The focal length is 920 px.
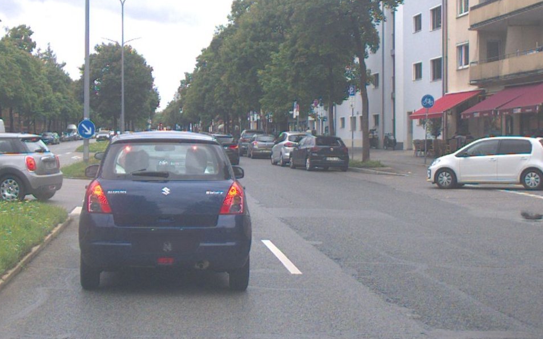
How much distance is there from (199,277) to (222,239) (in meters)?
0.45

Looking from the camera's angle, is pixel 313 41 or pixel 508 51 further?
pixel 508 51

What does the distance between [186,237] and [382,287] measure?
2148mm

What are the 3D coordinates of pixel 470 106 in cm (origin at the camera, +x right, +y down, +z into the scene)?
(1047, -321, 4973)

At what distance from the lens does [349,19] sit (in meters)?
40.7

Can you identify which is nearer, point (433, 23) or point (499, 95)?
point (499, 95)

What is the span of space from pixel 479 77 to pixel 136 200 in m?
40.6

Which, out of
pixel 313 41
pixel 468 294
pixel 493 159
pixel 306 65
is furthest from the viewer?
pixel 306 65

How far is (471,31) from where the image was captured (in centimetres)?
4942

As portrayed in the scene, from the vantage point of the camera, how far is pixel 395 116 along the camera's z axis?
2553 inches

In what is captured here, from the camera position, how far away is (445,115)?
53771mm

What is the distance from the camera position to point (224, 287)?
886 centimetres

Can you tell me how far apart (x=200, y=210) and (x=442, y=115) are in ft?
130

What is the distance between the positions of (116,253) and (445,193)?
17.6 metres

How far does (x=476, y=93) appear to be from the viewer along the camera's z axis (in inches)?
1887

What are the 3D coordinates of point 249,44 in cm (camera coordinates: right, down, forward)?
(-156, -823, 6350)

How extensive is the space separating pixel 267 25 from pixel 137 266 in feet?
183

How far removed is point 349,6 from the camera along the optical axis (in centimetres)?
3746

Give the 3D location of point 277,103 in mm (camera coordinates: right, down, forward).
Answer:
(396, -4033, 59123)

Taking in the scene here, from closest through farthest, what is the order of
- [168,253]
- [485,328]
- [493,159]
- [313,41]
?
[485,328], [168,253], [493,159], [313,41]

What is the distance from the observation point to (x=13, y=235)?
1058cm

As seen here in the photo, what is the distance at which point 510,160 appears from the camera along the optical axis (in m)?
26.6

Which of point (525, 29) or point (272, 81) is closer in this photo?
point (525, 29)
